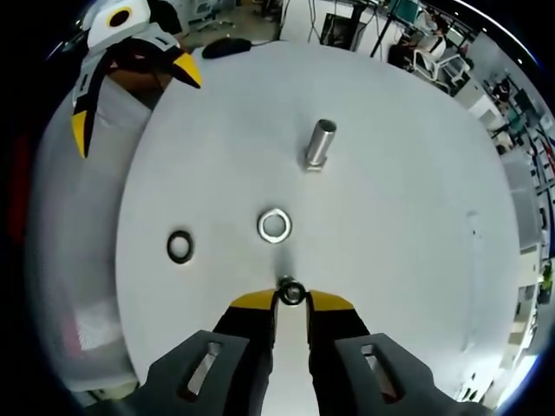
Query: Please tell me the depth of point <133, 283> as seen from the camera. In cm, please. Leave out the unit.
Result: 15.3
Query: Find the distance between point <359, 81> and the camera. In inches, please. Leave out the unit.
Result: 10.8
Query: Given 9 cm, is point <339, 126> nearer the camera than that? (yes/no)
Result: No
